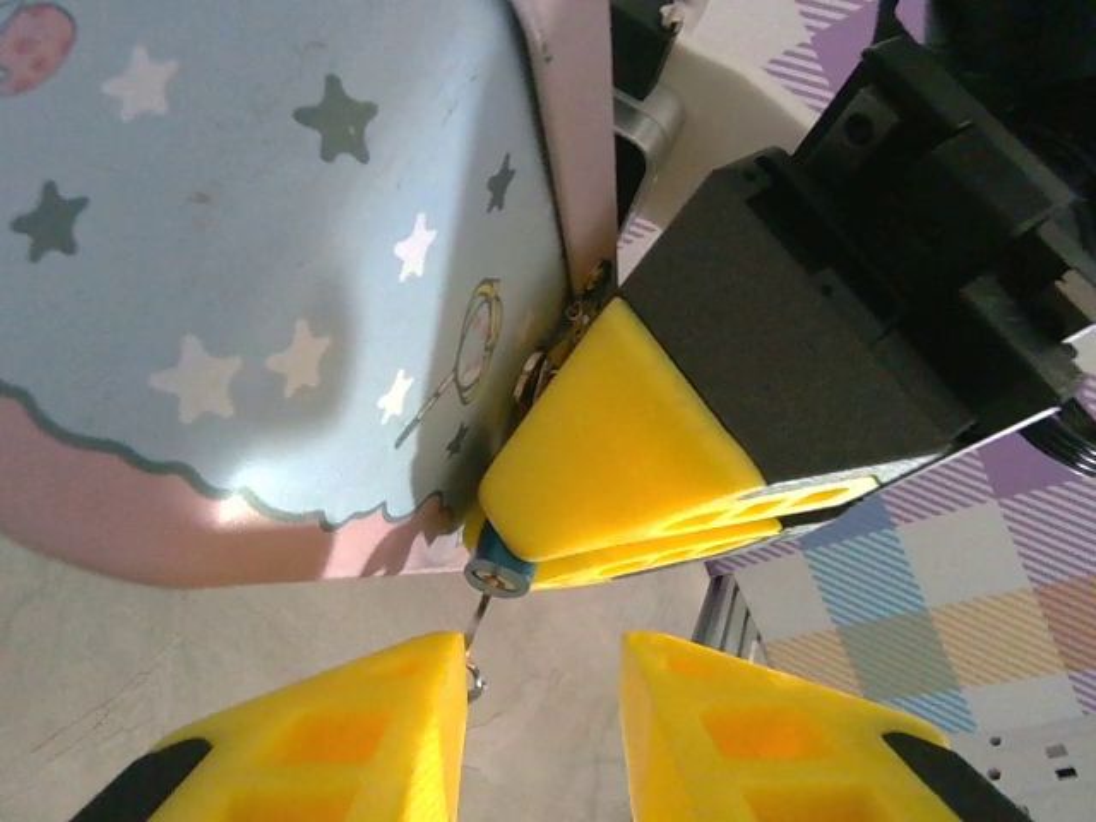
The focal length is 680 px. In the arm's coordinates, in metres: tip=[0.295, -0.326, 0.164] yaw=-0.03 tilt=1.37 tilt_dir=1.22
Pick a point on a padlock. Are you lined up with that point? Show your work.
Padlock: at (499, 562)
Spot straight below the gripper: (9, 812)
Gap right in the picture ≈ -0.003 m
Gap up in the picture ≈ 0.018 m
Picture right, in the arm's axes = (cos(yaw), sin(yaw)) = (cos(-0.03), sin(-0.03)) = (1.000, -0.030)
Picture up, in the arm's axes = (-sin(yaw), cos(yaw)) = (0.030, 1.000)
Move = gap right × picture right + gap up × picture up = -0.003 × (1.000, -0.030) + 0.018 × (0.030, 1.000) = (-0.002, 0.018) m
Goal = tip + move = (0.295, -0.326) + (-0.002, 0.018) = (0.293, -0.308) m
Length of the move = √((-0.002)² + 0.018²) = 0.018 m
Lined up (within 0.02 m)? 0.018 < 0.02, so yes
